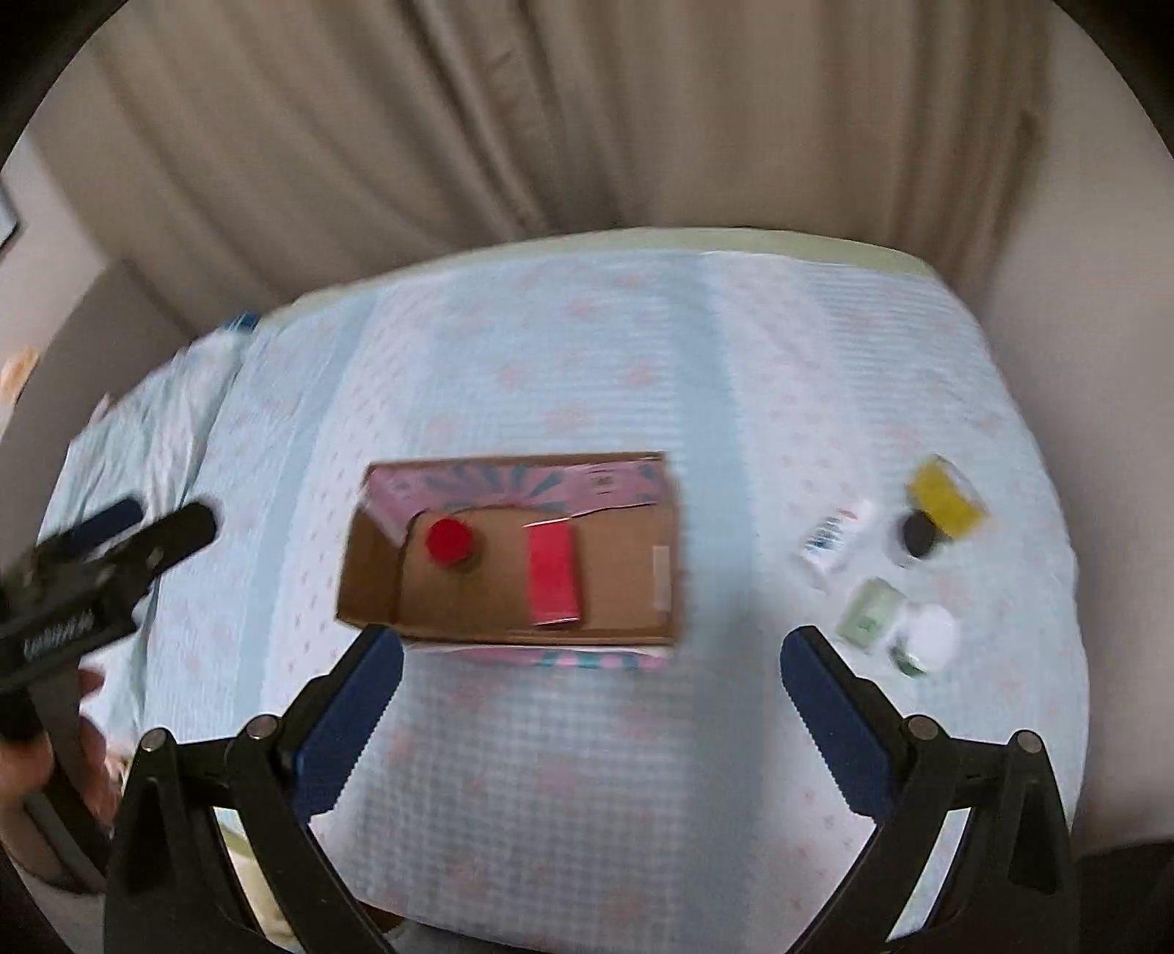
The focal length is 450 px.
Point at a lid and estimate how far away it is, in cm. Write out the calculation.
Pixel: (448, 541)
Endpoints: (432, 561), (467, 525)
Size in pixels = √((467 - 432)² + (561 - 525)²) = 50 px
Real size ≈ 5.0 cm
Depth = focal length · real size / size in pixels = 450 · 5.0 / 50 = 45.0 cm
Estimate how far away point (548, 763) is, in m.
0.35
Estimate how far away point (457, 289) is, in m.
0.63
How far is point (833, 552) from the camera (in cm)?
36.0
